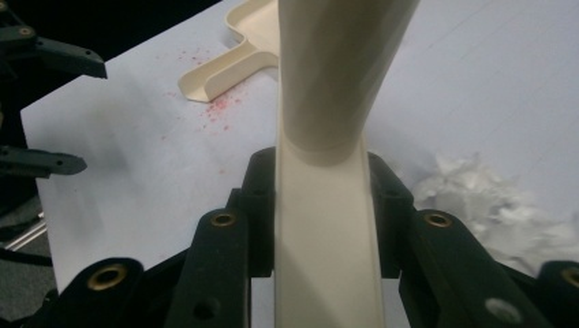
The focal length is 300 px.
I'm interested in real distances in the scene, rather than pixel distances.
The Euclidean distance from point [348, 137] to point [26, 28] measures 236 mm.
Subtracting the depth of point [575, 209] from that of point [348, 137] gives -73 mm.
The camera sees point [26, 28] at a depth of 197 mm.
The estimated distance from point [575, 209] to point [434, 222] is 151 mm.
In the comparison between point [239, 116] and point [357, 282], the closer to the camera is point [357, 282].
